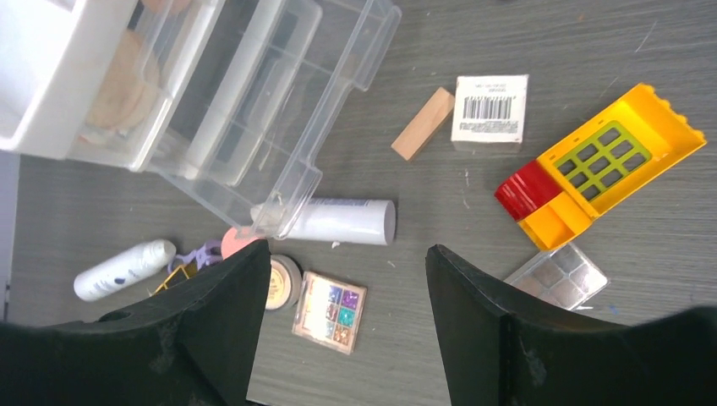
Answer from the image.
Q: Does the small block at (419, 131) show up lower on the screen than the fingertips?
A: No
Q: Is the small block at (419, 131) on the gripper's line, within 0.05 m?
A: No
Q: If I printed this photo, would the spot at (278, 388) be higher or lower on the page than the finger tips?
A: Lower
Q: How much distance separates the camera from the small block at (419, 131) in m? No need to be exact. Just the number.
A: 0.36
